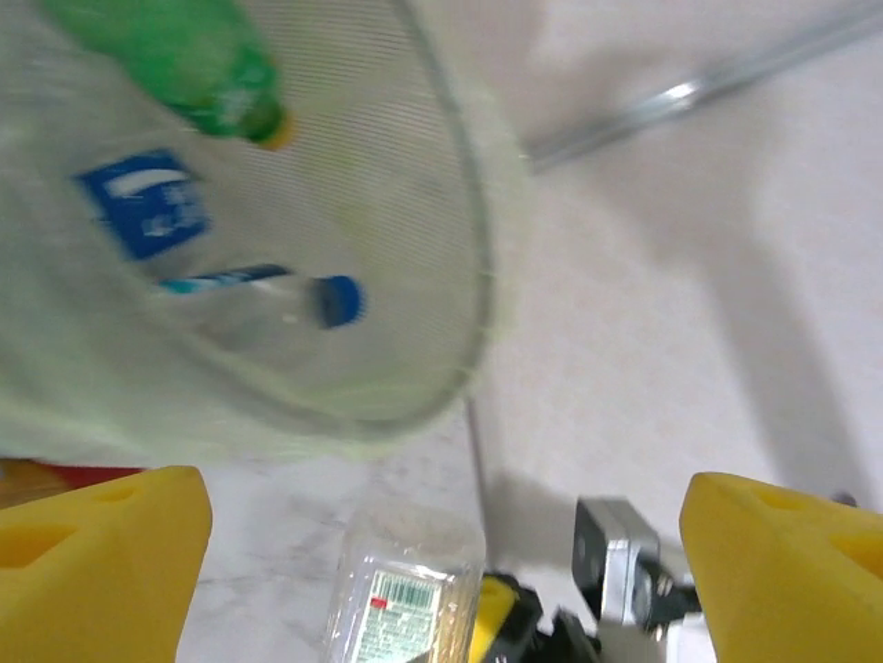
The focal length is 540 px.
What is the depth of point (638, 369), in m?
0.759
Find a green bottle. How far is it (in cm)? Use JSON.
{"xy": [197, 54], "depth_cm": 22.9}
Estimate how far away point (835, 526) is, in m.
0.071
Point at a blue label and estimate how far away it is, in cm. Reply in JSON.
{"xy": [145, 194], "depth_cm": 25.4}
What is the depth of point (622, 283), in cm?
78.9
